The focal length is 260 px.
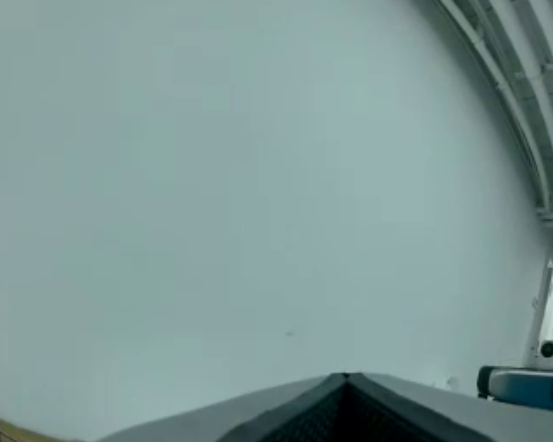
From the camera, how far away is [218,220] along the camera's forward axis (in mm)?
595

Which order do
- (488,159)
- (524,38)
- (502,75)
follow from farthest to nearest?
(488,159) > (502,75) > (524,38)

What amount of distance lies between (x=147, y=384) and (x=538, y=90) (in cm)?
196.1

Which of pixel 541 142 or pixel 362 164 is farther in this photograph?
pixel 541 142

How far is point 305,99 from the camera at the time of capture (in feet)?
2.257

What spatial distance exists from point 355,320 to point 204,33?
879mm

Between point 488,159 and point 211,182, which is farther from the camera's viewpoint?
point 488,159

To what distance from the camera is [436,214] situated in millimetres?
910

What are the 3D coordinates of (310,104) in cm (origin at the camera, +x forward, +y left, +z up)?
(69.3, -8.3, 32.3)

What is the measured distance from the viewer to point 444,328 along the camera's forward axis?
3.058 feet

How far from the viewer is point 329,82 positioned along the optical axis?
719mm

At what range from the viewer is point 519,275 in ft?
4.491

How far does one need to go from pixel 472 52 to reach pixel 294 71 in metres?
1.215

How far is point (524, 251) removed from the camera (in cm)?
141.7

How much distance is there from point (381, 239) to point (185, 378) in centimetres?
67.5

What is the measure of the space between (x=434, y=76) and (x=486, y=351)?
5.237 feet

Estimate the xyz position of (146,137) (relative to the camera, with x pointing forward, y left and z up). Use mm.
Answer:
(538, 276, 175)

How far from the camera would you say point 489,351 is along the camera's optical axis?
3.817ft

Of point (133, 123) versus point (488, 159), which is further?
point (488, 159)

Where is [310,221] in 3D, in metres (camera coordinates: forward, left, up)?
(0.685, -0.087, -0.002)

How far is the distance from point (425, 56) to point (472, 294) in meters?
1.177

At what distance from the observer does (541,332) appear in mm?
1701

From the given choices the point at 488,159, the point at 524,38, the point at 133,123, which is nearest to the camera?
the point at 133,123
